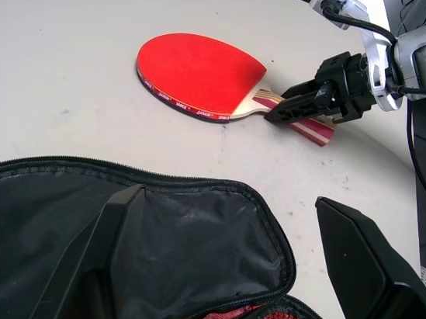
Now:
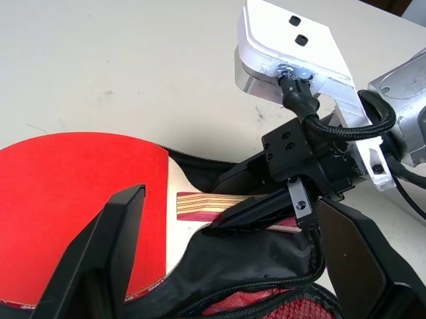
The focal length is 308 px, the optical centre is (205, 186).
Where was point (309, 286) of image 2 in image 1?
[280, 299]
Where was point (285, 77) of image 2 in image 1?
moved
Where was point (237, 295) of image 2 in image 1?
[210, 315]
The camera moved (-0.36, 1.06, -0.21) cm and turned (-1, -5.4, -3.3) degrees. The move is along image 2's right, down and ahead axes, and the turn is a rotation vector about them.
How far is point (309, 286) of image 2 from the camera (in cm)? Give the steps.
Same point in image 1: (280, 299)
Lens distortion: small
With the camera's turn undone = (280, 299) rotated by (1, 5.4, 3.3) degrees = (304, 301)
Disparity in y = 301 - 286 = 15 px
Pixels from centre = 301 - 186 = 115 px
Depth = (focal length · move down - pixels from centre · move ahead) / disparity = (308 · 1.06 - 115 · (-0.21)) / 15 = (326.48 - (-24.15)) / 15 = 350.63 / 15 = 23.4 cm
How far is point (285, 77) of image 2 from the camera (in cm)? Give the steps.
Same point in image 1: it moved, so can't triangulate
Depth by eye ≈ 16.8 cm
